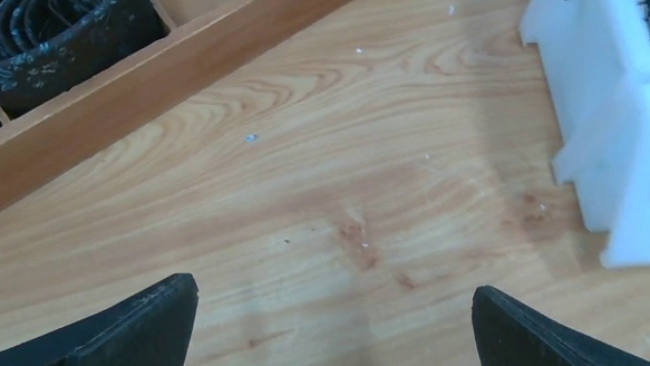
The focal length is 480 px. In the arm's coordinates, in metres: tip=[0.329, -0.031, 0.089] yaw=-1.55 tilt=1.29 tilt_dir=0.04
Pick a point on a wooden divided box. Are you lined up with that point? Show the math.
Wooden divided box: pixel (234, 5)
Where the gripper would land, going straight down: (341, 341)
Gap right in the image ≈ -0.052 m
Gap up in the image ≈ 0.147 m
Image right, in the arm's axes = (cos(yaw), sin(yaw)) = (cos(-1.55), sin(-1.55)) = (0.021, -1.000)
Image up, in the arm's axes = (-sin(yaw), cos(yaw)) = (1.000, 0.021)
Move = gap right * image right + gap up * image up = -0.052 * (0.021, -1.000) + 0.147 * (1.000, 0.021) = (0.146, 0.055) m
New position = tip + move = (0.329, -0.031) + (0.146, 0.055) = (0.475, 0.024) m
Length of the move = sqrt(0.146^2 + 0.055^2) = 0.156 m
Lined up (within 0.02 m)? 0.156 >= 0.02, so no
